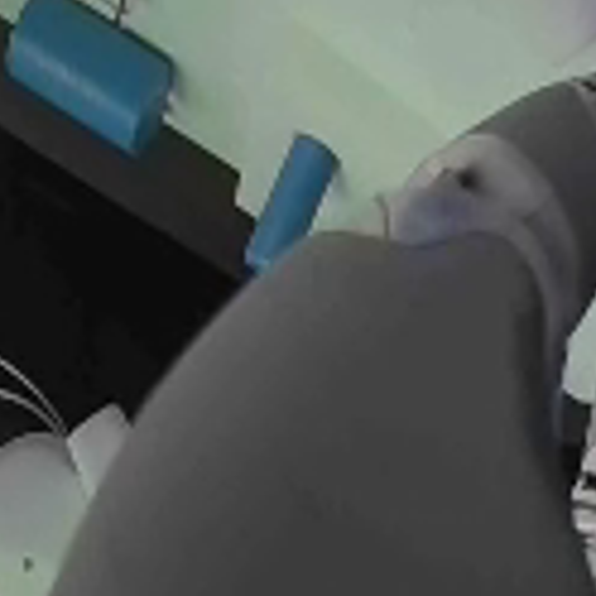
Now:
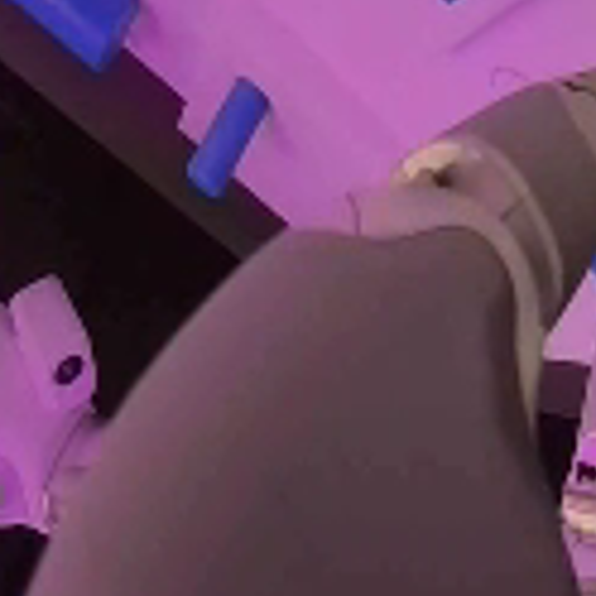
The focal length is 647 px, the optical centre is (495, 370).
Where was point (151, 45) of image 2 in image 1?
[190, 114]
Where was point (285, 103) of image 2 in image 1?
[356, 157]
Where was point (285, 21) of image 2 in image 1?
[349, 51]
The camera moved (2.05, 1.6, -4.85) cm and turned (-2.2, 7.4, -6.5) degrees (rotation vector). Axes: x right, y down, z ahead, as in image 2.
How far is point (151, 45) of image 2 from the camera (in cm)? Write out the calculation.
Match in image 1: (190, 114)
Lens distortion: too large to triangulate
Estimated depth ~ 27.4 cm
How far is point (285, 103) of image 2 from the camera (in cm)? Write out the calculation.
Match in image 1: (356, 157)
Lens distortion: too large to triangulate
Estimated depth ~ 22.6 cm
